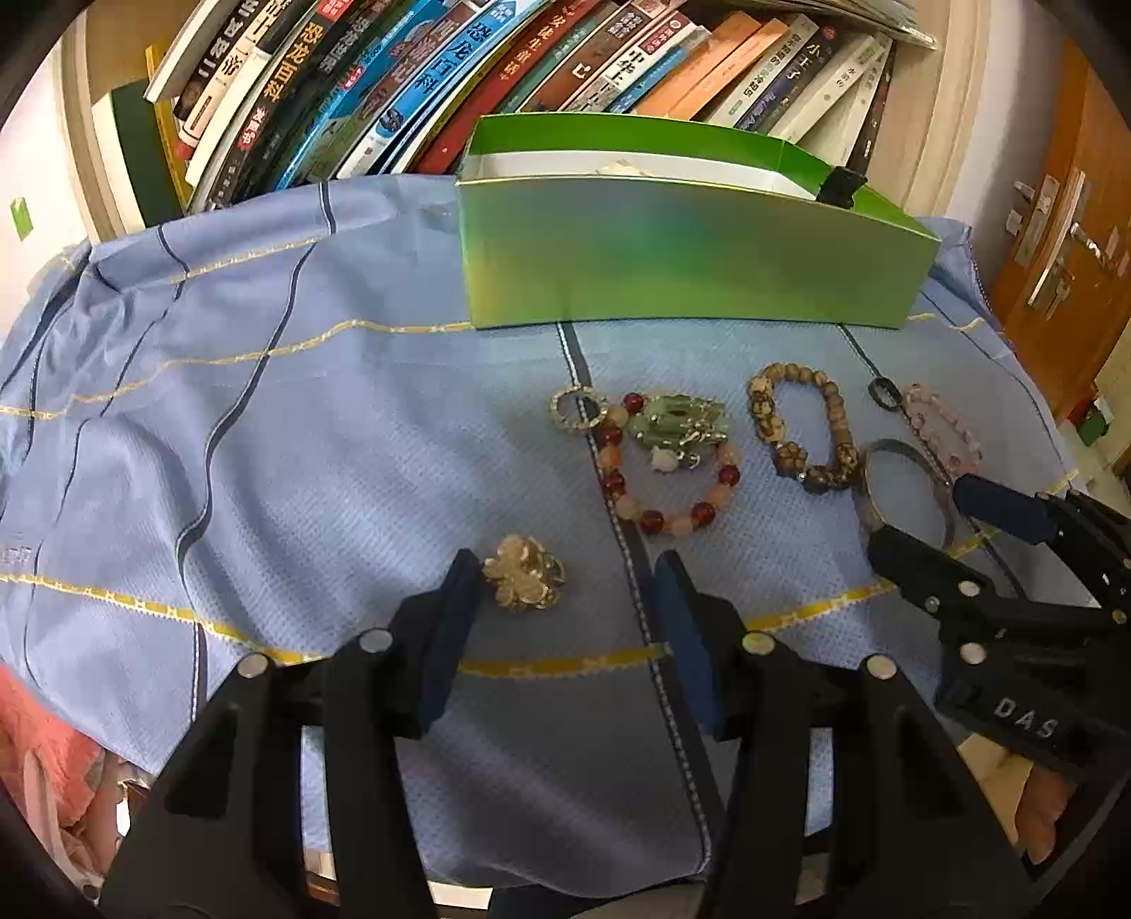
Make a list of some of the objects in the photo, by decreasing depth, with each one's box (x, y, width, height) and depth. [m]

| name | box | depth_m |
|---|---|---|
| green box | [457, 113, 483, 214] | 0.157 |
| brown beaded bracelet | [747, 363, 113, 132] | 0.149 |

